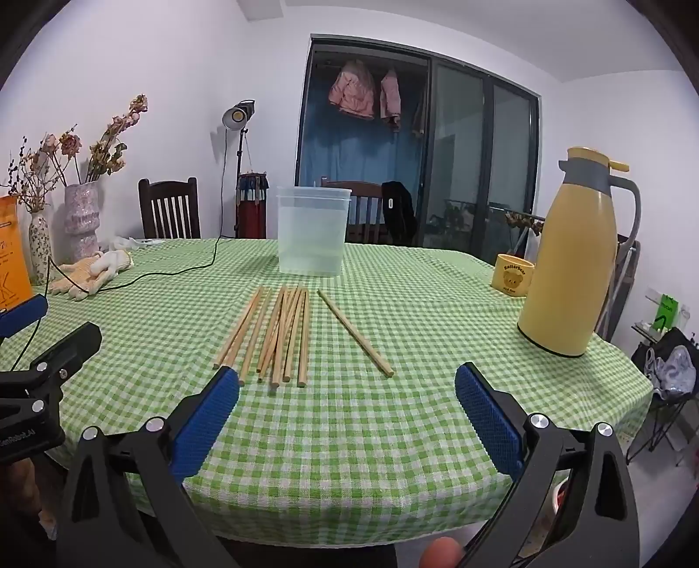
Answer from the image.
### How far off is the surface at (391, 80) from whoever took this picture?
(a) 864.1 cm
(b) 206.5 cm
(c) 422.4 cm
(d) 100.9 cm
b

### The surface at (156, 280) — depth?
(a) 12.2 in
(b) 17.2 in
b

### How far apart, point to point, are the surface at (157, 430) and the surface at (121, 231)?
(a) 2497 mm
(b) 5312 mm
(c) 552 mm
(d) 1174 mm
d

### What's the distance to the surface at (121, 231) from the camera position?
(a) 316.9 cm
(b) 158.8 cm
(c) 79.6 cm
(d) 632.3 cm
c

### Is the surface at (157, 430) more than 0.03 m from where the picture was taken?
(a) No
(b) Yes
b

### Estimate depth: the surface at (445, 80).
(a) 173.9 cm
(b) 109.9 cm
a

